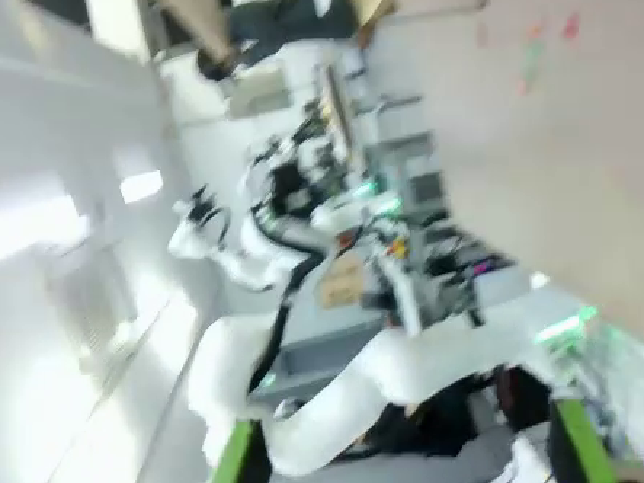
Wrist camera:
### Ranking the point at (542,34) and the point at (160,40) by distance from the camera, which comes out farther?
It's the point at (160,40).

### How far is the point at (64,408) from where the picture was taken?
2.50 m, roughly.

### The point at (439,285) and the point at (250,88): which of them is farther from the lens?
My answer is the point at (250,88).

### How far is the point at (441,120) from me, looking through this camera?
Maybe 0.98 m.

